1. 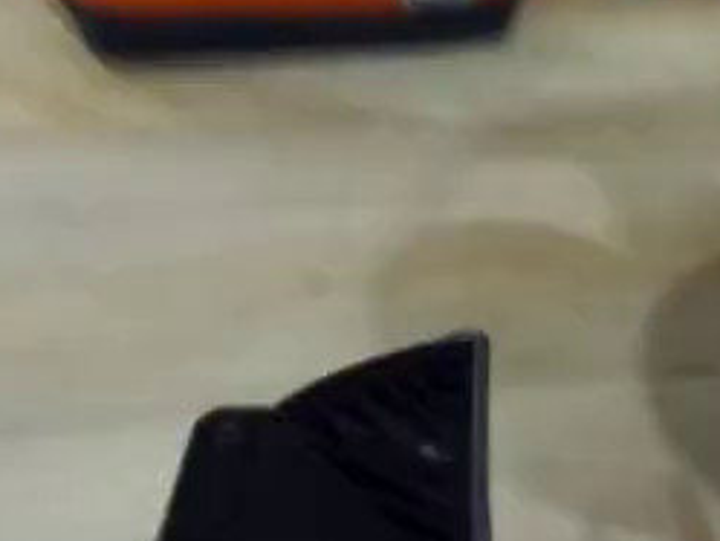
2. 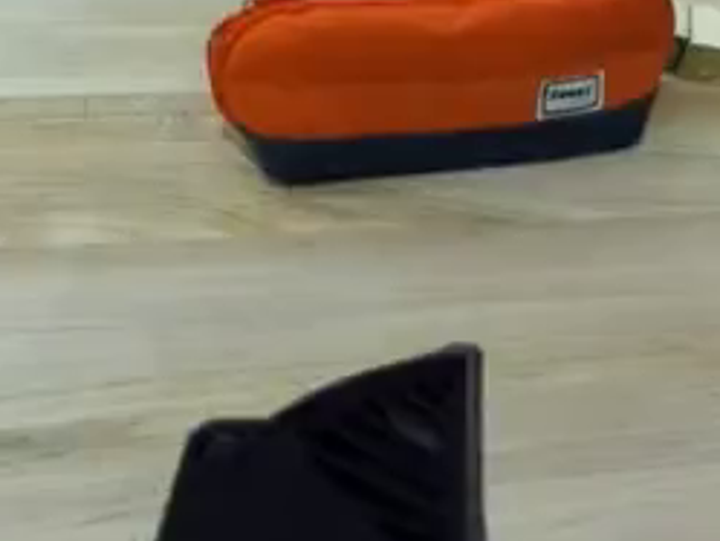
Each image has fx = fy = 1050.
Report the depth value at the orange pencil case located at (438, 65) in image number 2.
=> 20 inches.
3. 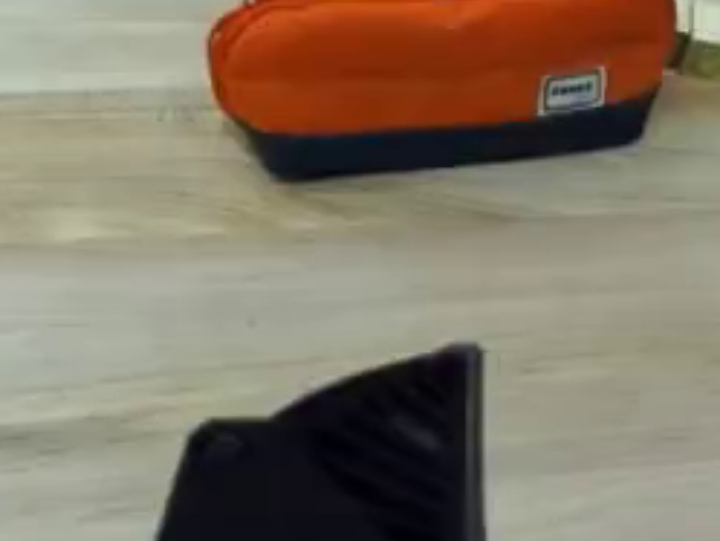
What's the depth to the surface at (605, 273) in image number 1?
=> 19 inches.
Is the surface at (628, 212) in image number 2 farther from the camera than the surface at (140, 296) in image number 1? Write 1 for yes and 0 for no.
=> 1
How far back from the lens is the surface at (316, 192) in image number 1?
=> 19 inches.
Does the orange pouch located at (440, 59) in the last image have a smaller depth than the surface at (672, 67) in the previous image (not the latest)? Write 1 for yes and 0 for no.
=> 1
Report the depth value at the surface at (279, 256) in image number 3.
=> 21 inches.
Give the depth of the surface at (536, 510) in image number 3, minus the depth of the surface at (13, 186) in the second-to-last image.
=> -3 inches.
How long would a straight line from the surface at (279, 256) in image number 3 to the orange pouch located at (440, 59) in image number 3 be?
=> 5 inches.
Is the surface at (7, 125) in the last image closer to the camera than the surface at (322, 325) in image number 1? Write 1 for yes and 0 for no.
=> 0
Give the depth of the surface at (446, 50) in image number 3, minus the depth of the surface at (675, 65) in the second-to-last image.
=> -4 inches.
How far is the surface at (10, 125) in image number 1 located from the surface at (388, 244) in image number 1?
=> 7 inches.
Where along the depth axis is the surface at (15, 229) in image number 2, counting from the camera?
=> 21 inches.
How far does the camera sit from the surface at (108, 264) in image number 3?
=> 21 inches.
